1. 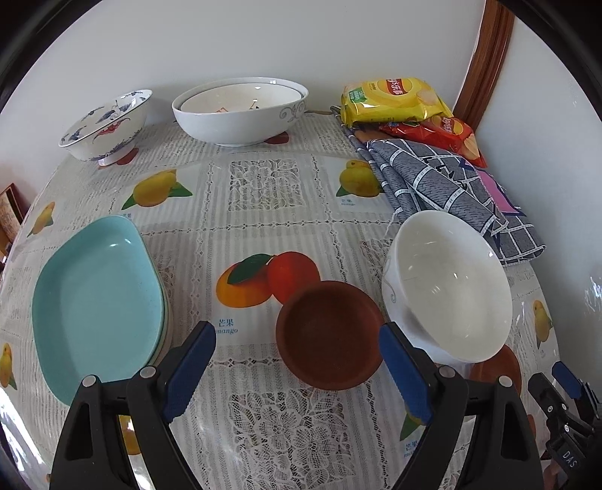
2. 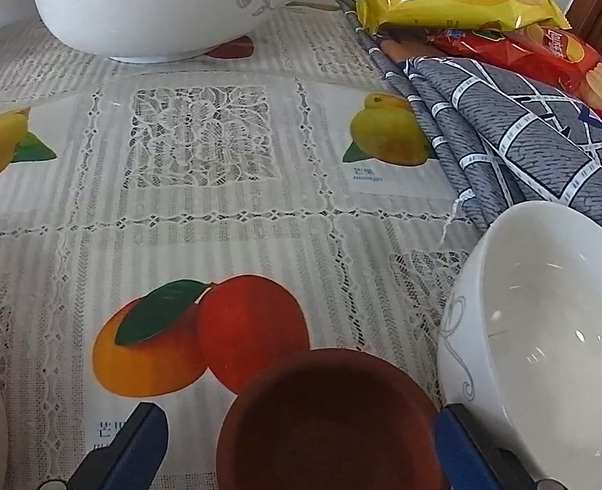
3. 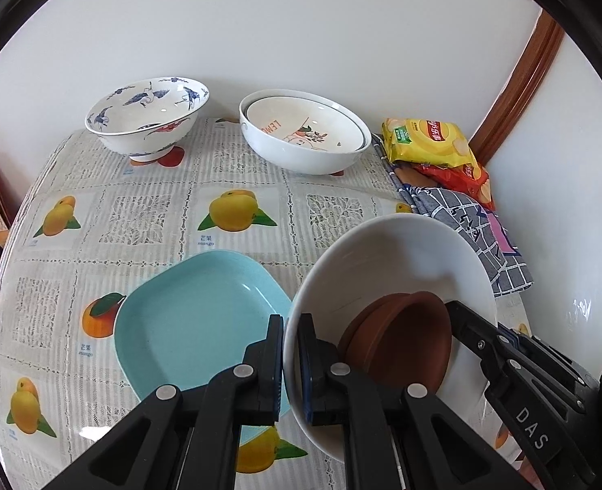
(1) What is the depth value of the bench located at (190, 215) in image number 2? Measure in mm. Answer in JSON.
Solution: {"result_mm": 178}
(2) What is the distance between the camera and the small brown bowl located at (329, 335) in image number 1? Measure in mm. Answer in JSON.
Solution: {"result_mm": 152}
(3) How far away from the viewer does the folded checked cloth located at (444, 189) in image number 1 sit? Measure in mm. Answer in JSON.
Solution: {"result_mm": 181}
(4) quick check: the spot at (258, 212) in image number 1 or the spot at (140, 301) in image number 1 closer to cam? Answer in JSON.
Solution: {"result": "spot at (140, 301) in image number 1"}
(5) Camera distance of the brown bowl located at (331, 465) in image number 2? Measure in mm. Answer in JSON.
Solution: {"result_mm": 114}
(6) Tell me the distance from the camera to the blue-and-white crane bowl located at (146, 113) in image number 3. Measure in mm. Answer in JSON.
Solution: {"result_mm": 310}
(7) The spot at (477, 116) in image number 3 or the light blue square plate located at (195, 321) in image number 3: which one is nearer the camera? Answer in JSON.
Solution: {"result": "light blue square plate located at (195, 321) in image number 3"}
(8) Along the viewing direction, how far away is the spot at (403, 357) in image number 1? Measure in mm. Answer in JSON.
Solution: {"result_mm": 82}
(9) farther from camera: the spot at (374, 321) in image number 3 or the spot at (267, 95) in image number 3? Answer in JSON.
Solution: {"result": "spot at (267, 95) in image number 3"}
